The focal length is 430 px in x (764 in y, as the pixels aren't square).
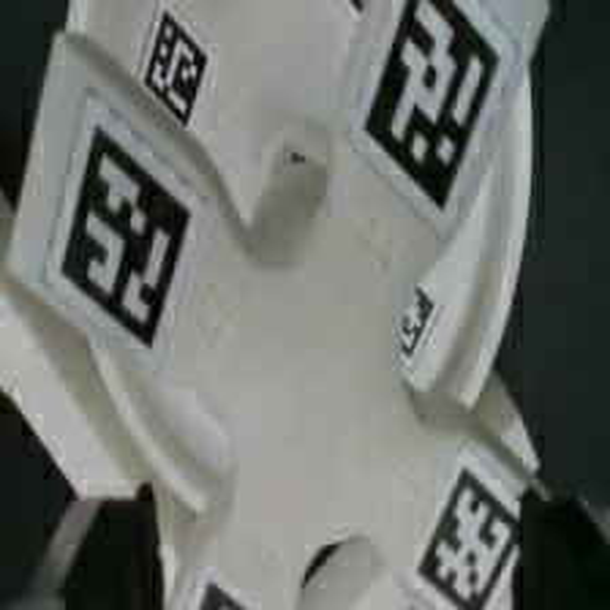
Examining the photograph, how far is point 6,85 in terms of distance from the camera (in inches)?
7.45

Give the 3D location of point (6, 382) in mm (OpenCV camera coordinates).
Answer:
(-132, 20, 188)

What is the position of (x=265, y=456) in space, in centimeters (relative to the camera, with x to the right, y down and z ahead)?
(-1.1, 2.1, 10.3)

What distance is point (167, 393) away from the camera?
0.21 meters

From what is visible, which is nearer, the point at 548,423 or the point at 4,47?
the point at 4,47

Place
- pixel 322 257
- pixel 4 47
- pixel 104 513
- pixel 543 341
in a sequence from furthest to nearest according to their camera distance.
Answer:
pixel 543 341 → pixel 4 47 → pixel 322 257 → pixel 104 513

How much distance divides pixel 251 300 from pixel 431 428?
0.05 m

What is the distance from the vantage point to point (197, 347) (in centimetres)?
9.4

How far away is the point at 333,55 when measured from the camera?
19.1 cm

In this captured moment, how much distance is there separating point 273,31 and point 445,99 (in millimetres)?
118

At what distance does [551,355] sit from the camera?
0.748 feet

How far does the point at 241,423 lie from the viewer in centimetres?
10.0

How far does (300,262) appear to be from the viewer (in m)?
0.10

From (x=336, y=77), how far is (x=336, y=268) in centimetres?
11.1

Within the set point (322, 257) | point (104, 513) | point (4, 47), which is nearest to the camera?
point (104, 513)

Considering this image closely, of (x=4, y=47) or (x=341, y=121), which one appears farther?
(x=4, y=47)

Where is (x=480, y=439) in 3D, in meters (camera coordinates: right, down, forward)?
(0.042, 0.019, 0.105)

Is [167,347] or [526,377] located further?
[526,377]

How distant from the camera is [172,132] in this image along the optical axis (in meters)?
0.09

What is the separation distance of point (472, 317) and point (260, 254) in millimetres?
150

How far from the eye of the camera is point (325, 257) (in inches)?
3.71

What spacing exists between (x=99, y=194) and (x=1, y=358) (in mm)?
139

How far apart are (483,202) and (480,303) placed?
28 mm
